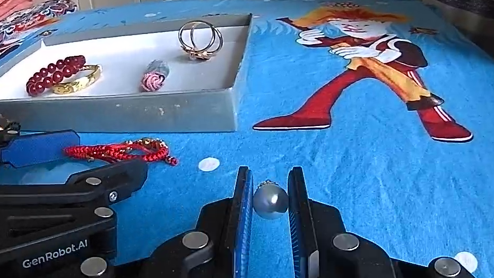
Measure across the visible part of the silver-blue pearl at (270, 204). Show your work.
Real size: about 1.4 cm
Opposite edges: (269, 218), (272, 181)
Size in pixels = sqrt((272 - 269)^2 + (218 - 181)^2) = 37 px
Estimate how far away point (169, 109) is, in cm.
20.7
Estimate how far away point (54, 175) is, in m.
0.182
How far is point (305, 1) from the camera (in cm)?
52.8
